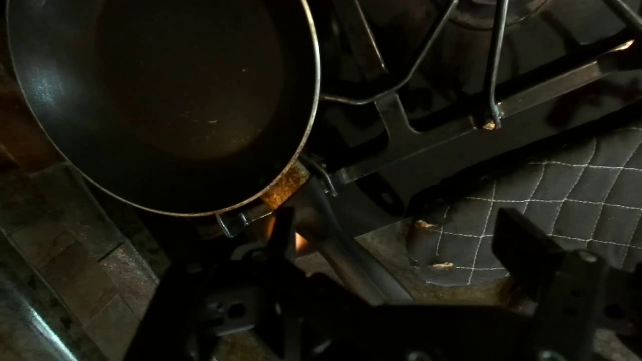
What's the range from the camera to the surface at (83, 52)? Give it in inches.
10.2 in, roughly.
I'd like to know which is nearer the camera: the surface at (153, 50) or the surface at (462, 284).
I'd say the surface at (153, 50).
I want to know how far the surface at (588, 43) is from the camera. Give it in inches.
The surface at (588, 43) sits about 11.1 in away.
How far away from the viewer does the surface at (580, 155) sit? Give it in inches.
It's about 11.4 in away.
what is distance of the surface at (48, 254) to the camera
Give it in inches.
The depth is 12.8 in.
